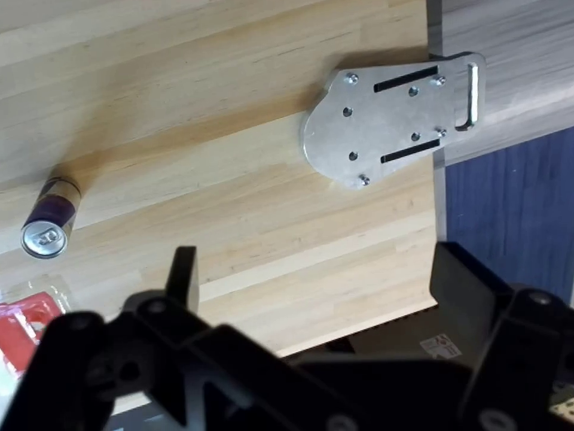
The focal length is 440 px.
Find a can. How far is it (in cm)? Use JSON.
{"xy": [46, 231], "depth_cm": 49.5}
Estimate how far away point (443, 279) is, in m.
0.153
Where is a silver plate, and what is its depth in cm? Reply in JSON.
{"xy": [362, 123], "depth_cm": 63.8}
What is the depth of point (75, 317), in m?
0.108
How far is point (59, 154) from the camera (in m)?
0.590
